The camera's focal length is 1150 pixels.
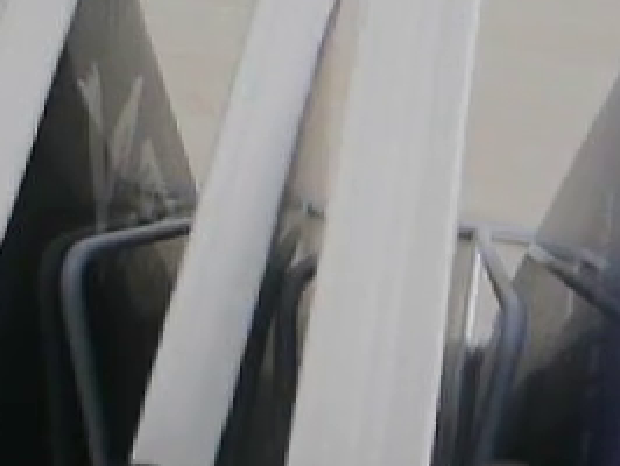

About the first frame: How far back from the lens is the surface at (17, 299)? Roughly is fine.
18 cm.

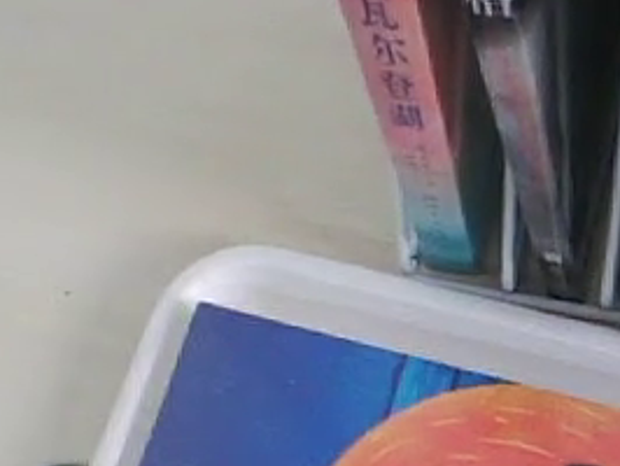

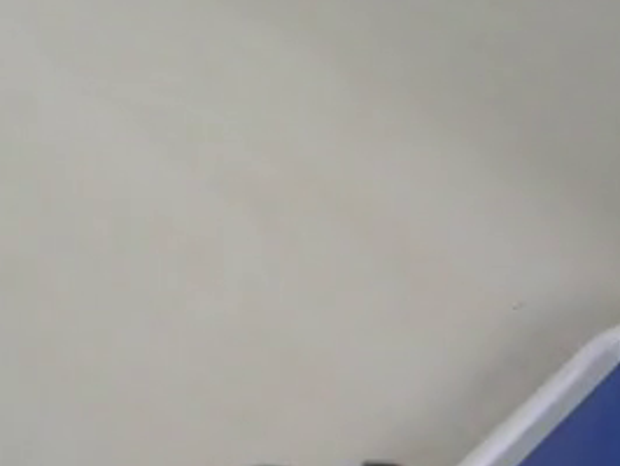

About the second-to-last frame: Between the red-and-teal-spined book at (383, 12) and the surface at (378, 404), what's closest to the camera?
The red-and-teal-spined book at (383, 12).

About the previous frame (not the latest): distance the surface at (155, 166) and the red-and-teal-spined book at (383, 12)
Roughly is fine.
18 cm.

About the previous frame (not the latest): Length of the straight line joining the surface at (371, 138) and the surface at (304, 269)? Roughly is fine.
5 cm.

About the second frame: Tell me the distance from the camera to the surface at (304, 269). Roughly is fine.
36 cm.

